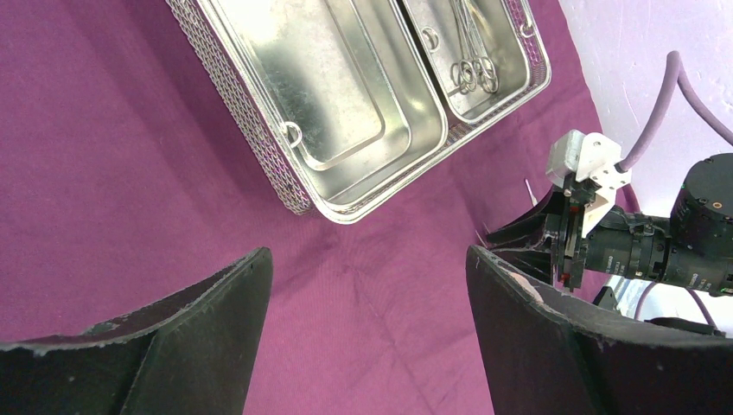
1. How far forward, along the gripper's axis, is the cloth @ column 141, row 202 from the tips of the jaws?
roughly 0.079 m
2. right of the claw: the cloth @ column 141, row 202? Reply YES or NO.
NO
